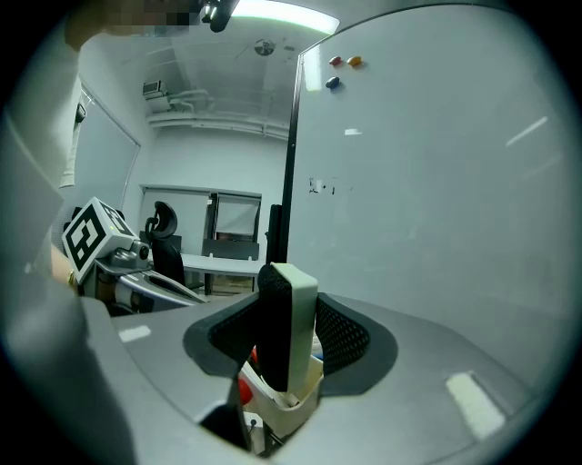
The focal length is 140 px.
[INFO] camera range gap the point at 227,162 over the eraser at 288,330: 6.3 ft
